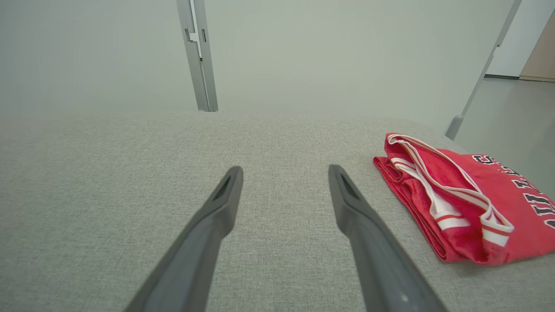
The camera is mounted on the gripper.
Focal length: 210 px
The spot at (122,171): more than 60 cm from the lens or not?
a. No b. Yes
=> a
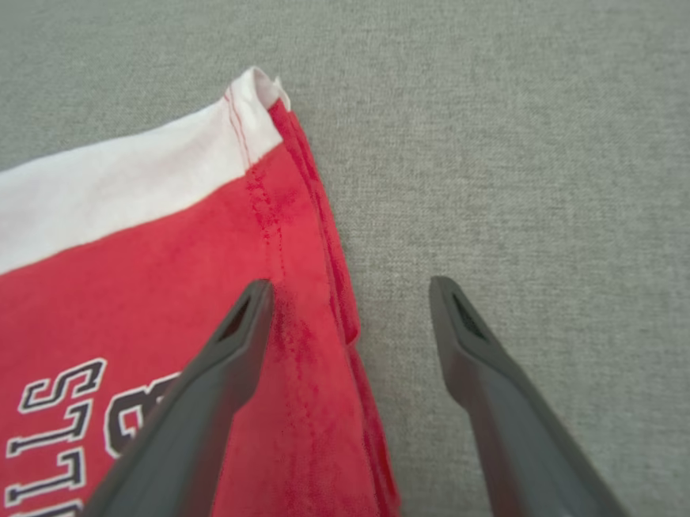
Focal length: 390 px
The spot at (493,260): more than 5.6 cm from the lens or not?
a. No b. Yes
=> b
